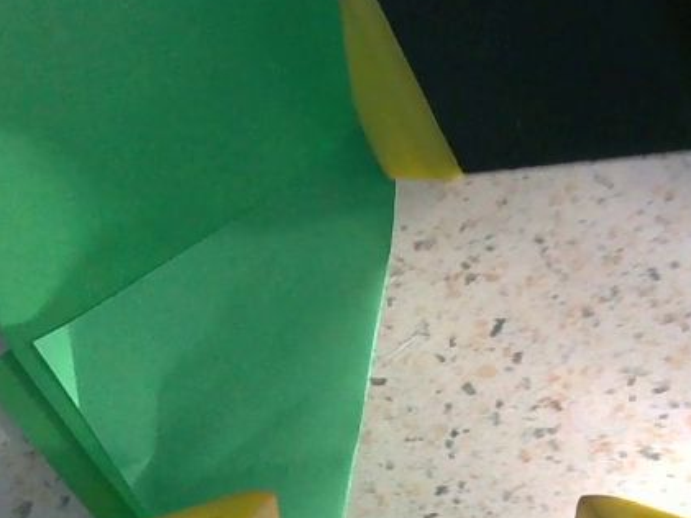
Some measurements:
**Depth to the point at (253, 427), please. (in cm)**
14.5 cm

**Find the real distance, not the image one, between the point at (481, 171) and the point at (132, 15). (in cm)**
11.7 cm

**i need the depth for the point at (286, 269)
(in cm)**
15.5 cm

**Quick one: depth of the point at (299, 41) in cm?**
17.3 cm

